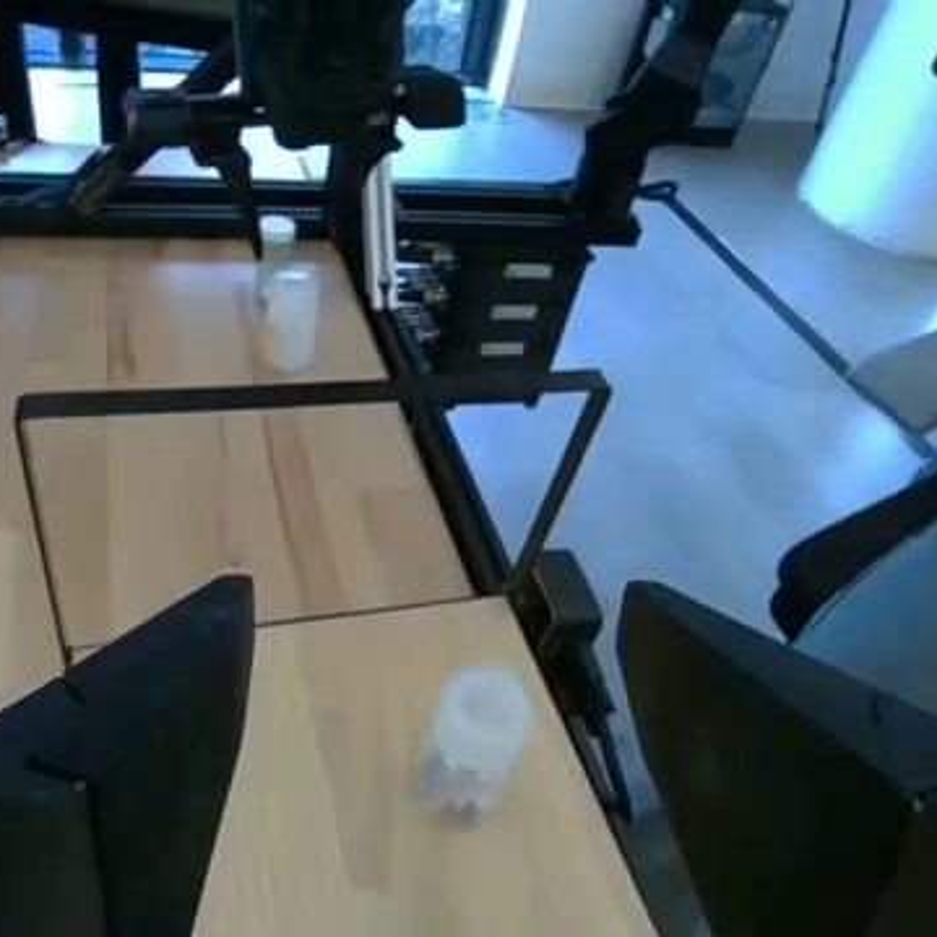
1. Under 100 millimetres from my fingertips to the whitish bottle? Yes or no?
no
